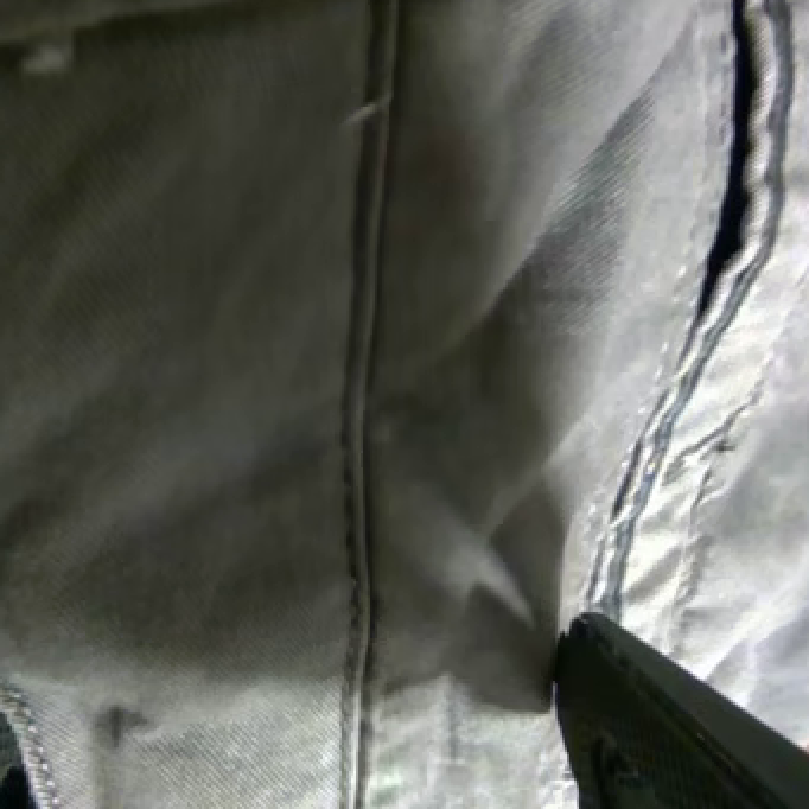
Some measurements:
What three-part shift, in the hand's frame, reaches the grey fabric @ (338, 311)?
Go 0.3 cm to the right, 4.5 cm up and 0.1 cm forward.
